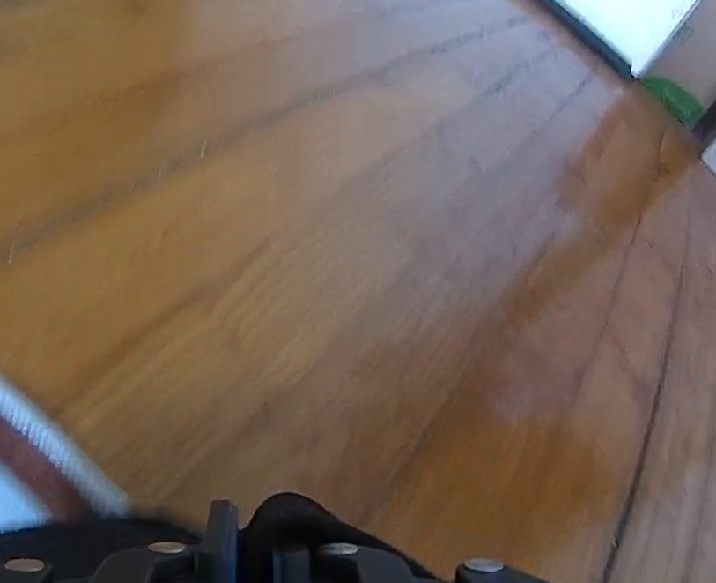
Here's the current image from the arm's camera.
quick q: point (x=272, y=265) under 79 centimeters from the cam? yep
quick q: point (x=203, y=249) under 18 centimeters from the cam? nope
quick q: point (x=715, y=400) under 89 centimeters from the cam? yep
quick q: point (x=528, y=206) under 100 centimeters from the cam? yep
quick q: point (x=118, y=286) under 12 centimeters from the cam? nope
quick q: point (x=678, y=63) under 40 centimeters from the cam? nope
